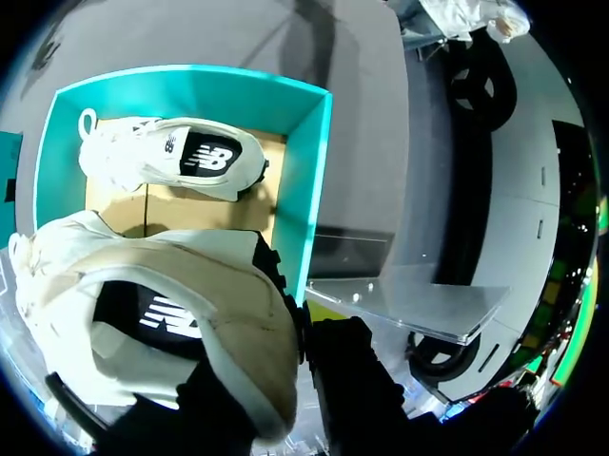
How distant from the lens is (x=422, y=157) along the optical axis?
4.592 ft

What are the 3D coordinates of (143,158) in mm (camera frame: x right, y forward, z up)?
(-164, 161, 73)

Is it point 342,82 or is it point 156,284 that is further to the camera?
point 342,82

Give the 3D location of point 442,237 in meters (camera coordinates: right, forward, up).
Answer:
(1.502, 1.665, -0.120)

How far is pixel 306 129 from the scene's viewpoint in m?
0.22

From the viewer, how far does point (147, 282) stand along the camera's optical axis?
0.226 feet

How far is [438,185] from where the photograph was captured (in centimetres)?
151.9

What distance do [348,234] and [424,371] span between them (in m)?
2.26

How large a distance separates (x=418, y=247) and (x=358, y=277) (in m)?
1.48

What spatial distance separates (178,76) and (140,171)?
10.9 centimetres

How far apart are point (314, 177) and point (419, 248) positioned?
1.75 m

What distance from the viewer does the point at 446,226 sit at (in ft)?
5.45

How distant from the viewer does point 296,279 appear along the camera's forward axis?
205 mm

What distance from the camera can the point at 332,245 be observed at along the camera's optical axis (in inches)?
14.49

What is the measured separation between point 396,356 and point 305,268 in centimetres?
253.9

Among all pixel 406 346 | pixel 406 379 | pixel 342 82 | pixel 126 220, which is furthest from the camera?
pixel 406 379

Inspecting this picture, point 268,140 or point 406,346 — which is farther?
point 406,346

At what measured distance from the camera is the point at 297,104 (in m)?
0.20

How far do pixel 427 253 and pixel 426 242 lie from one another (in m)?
0.12

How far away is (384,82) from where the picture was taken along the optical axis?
344mm

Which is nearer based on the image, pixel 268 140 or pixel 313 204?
pixel 313 204

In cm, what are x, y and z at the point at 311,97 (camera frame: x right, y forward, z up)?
(1.6, 17.9, 13.5)

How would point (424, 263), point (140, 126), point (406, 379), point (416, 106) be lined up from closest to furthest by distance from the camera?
point (140, 126)
point (416, 106)
point (424, 263)
point (406, 379)
